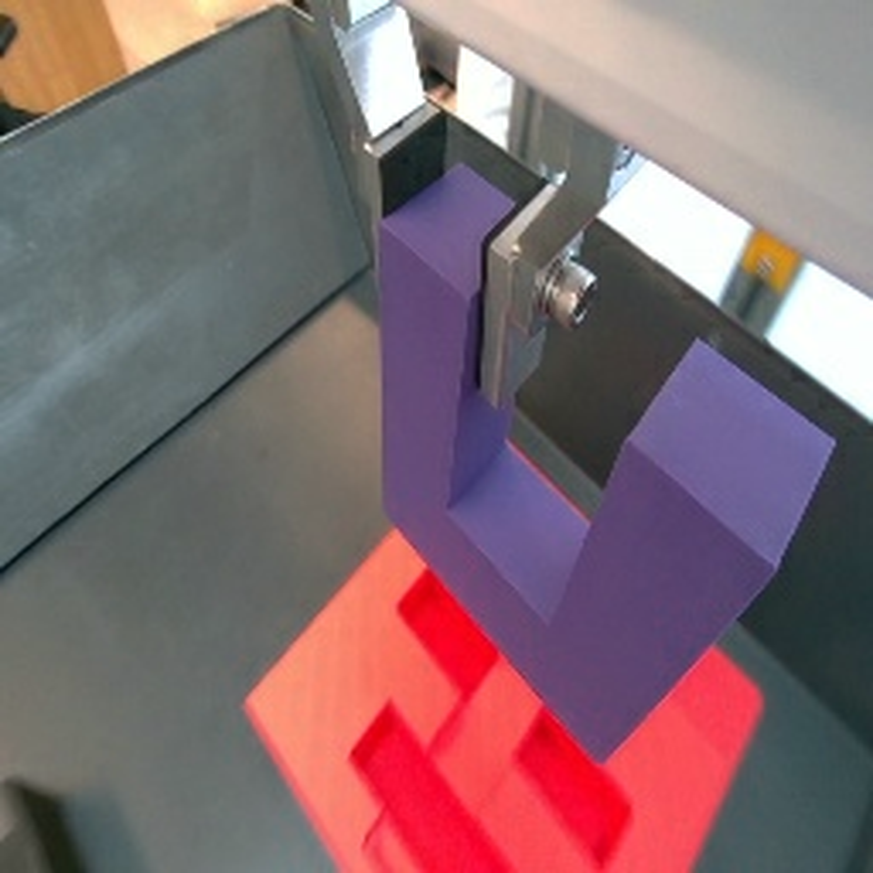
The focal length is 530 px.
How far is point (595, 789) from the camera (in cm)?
32.9
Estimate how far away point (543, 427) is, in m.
0.480
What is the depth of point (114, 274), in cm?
45.3
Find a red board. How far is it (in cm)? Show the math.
Pixel: (434, 751)
Endpoints: (273, 667), (710, 823)
Apparent span = sqrt((710 - 273)^2 + (823 - 667)^2) = 464 px
True span ≈ 26.7 cm
Depth = focal length * true span / apparent span = 530 * 26.7 / 464 = 30.5 cm
